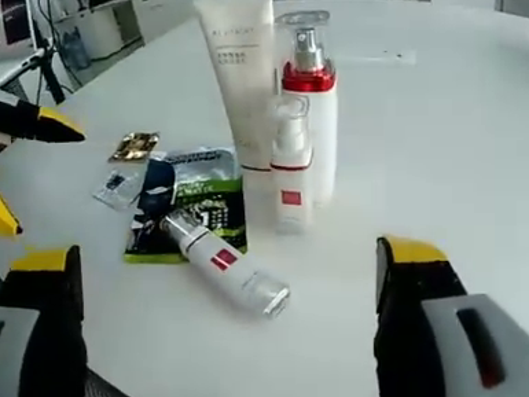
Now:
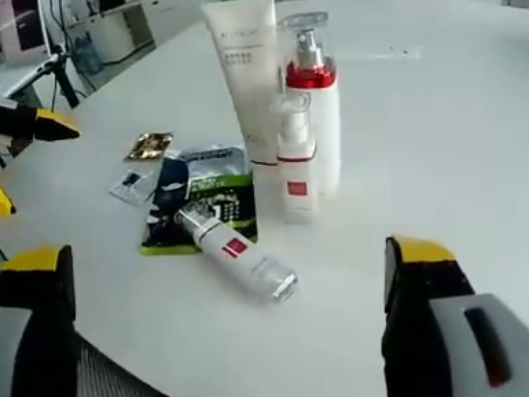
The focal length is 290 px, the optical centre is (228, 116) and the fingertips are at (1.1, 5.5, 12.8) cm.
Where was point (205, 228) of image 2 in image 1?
[193, 237]
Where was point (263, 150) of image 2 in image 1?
[255, 155]
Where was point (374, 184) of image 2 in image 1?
[367, 189]
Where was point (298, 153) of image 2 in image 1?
[295, 161]
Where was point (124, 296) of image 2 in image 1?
[107, 305]
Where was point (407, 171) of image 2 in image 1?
[403, 177]
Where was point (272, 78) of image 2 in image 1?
[268, 80]
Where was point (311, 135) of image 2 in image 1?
[308, 142]
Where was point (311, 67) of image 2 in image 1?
[310, 70]
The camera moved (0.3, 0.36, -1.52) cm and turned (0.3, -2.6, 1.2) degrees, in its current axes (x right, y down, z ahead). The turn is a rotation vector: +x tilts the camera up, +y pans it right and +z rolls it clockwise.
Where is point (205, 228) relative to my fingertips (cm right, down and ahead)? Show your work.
Same point in image 1: (193, 237)
Lens distortion: too large to triangulate
Depth ≈ 22.9 cm
Right of the camera ≈ -2.0 cm
Down from the camera ≈ 9.3 cm
Offset = (right, down, depth) - fingertips = (-2.0, 9.3, 22.9) - (1.1, 5.5, 12.8) = (-3.1, 3.8, 10.1) cm
Between the fingers? no
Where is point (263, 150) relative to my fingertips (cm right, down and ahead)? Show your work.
Same point in image 1: (255, 155)
Lens distortion: small
With the camera's turn undone = (255, 155) rotated by (-0.3, 2.6, -1.2) degrees = (269, 156)
Disparity in x = 269 - 263 = 6 px, too small to triangulate
Depth ≈ 26.8 cm
Right of the camera = (x - centre x) · depth / focal length = (263 - 228) · 26.8 / 290 = 3.2 cm
Down from the camera = (y - centre y) · depth / focal length = (150 - 116) · 26.8 / 290 = 3.1 cm
Offset = (right, down, depth) - fingertips = (3.2, 3.1, 26.8) - (1.1, 5.5, 12.8) = (2.1, -2.4, 14.0) cm
Between the fingers? no
